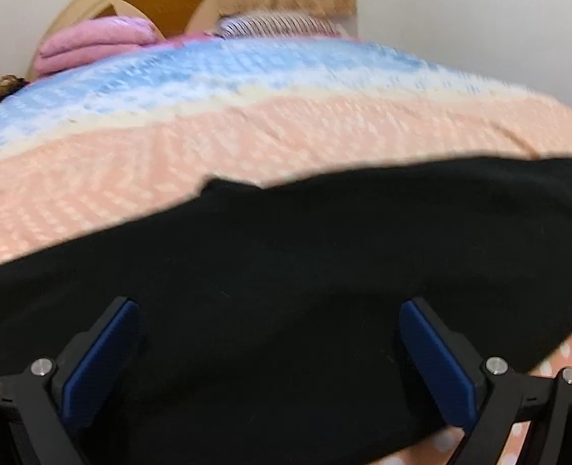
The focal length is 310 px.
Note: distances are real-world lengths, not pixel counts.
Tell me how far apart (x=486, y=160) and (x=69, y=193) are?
36.1 cm

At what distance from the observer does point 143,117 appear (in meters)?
0.378

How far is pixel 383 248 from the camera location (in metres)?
0.148

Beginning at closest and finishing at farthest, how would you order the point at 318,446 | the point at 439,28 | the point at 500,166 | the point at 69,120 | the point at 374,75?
1. the point at 318,446
2. the point at 500,166
3. the point at 69,120
4. the point at 374,75
5. the point at 439,28

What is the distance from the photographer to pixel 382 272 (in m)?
0.137

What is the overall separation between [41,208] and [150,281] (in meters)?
0.185

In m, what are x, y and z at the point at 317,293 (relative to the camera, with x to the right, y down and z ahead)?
(0.013, 0.026, 0.130)

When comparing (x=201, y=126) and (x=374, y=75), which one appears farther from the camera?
(x=374, y=75)

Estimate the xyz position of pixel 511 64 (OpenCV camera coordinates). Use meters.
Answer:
(1.161, -0.810, 1.092)

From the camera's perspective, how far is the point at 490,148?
0.271 metres

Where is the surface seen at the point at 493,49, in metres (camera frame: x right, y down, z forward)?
(1.126, -0.933, 1.159)

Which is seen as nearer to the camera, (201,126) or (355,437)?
(355,437)

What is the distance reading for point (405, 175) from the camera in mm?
181

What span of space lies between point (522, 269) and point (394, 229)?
3.29 inches

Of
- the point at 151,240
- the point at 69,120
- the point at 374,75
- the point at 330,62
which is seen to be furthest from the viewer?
the point at 330,62

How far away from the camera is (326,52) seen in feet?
2.661

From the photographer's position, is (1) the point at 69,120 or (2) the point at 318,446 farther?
(1) the point at 69,120

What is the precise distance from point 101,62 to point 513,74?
75.41 inches

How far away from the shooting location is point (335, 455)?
0.085m

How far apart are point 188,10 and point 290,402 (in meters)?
1.876

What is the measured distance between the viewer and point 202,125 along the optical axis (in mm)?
340

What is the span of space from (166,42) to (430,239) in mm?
1584

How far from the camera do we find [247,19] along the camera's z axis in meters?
1.298
